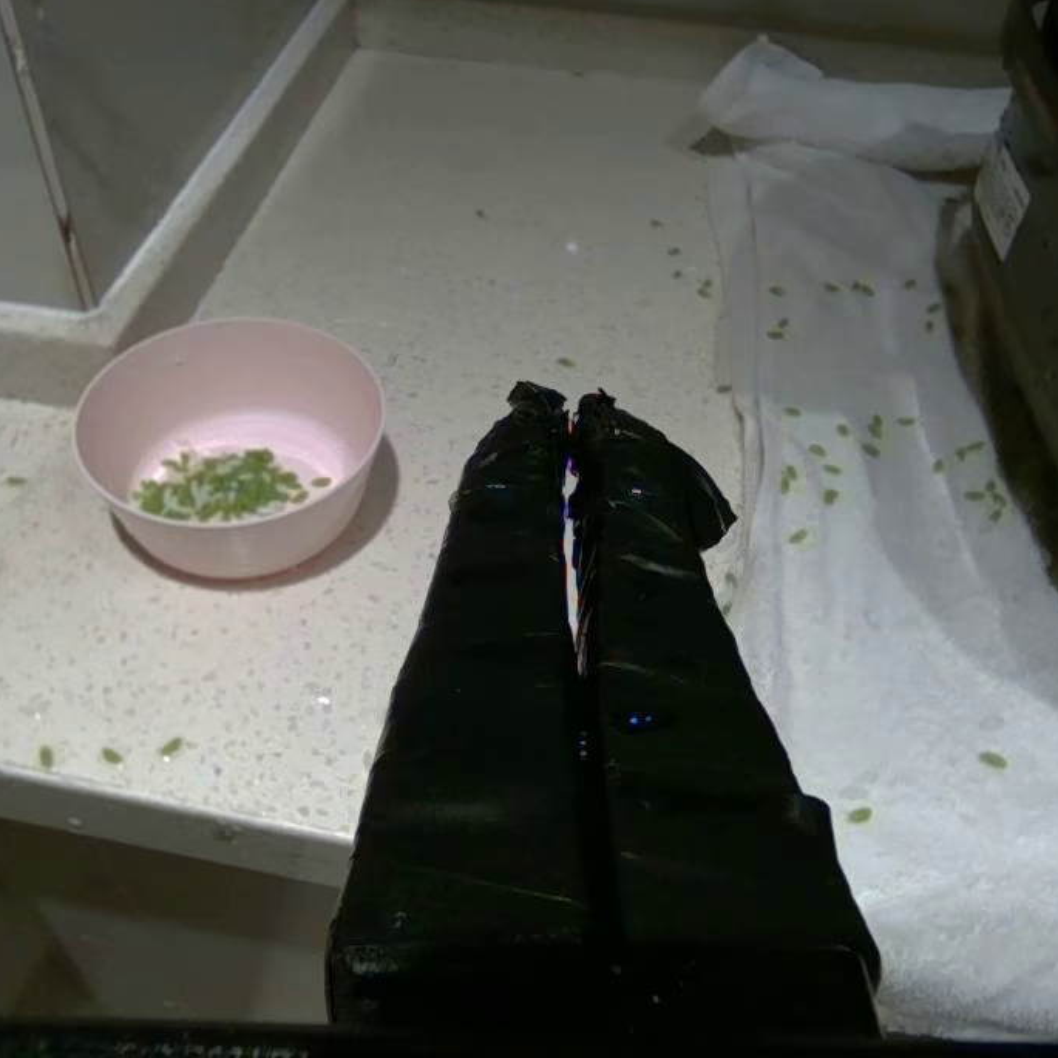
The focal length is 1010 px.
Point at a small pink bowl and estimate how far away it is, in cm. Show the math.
Position in the image: (230, 383)
Endpoints: (74, 448), (377, 448)
Size in pixels = 377 - 74 = 303 px
True size ~ 11.9 cm
Depth = focal length * true size / size in pixels = 1010 * 11.9 / 303 = 39.7 cm
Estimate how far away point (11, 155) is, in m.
0.386
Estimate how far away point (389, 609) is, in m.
0.390
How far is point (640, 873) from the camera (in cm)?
7.4
